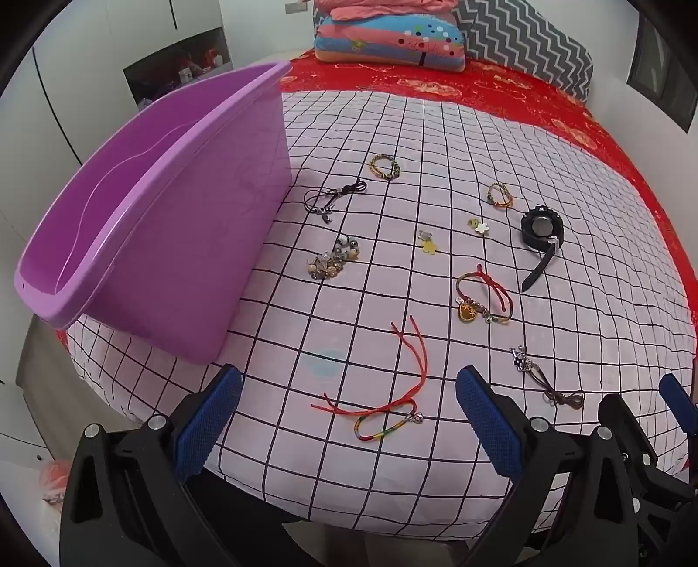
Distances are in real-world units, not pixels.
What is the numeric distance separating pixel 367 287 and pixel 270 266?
0.113 m

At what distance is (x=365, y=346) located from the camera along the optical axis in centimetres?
25.5

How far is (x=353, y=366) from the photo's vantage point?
0.806 feet

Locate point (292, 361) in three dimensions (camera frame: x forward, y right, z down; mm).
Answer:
(247, -55, 67)

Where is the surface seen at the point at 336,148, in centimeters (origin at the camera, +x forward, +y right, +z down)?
(42.2, -2.4, -25.1)

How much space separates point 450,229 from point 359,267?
136 mm

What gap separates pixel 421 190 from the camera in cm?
36.2

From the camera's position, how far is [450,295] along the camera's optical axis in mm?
277

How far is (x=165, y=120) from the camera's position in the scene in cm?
28.2

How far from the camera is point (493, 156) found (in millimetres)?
430

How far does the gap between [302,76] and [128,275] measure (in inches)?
40.28

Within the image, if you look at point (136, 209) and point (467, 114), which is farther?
point (467, 114)

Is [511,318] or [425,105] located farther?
[425,105]

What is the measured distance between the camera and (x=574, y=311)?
25.7 centimetres

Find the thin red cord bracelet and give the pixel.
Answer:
[396,404]

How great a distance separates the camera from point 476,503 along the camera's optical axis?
17.0 cm

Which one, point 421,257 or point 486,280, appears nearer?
point 486,280

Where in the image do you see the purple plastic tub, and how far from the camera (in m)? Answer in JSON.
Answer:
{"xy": [183, 244], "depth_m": 0.164}

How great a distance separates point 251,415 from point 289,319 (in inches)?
4.07
